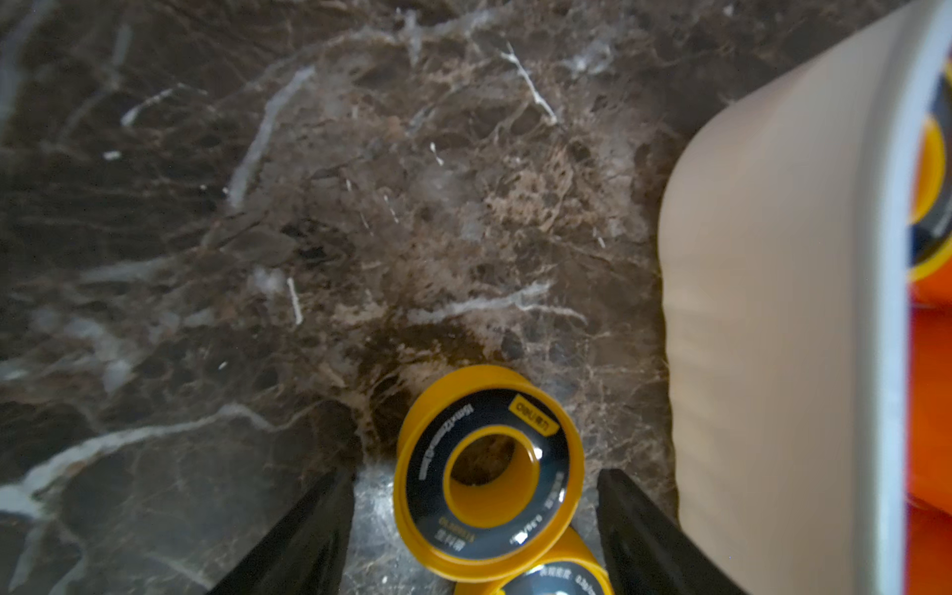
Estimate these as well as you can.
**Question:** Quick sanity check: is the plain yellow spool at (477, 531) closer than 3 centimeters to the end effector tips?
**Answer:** yes

